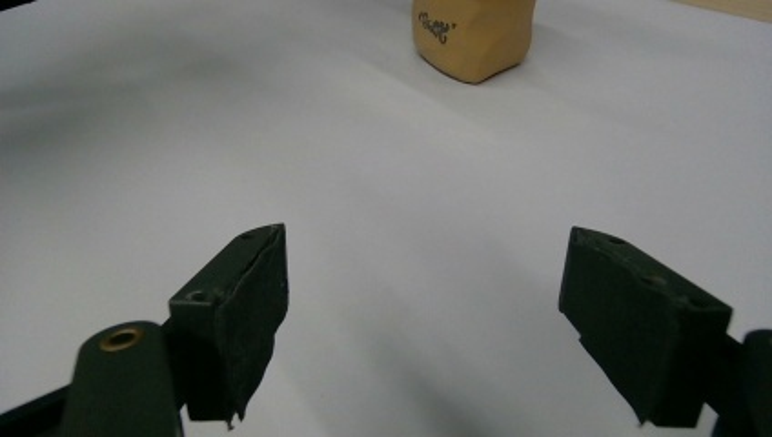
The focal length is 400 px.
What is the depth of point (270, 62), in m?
0.317
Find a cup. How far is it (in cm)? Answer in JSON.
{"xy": [474, 35], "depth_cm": 24.2}
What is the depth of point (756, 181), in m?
0.192
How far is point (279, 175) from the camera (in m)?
0.231
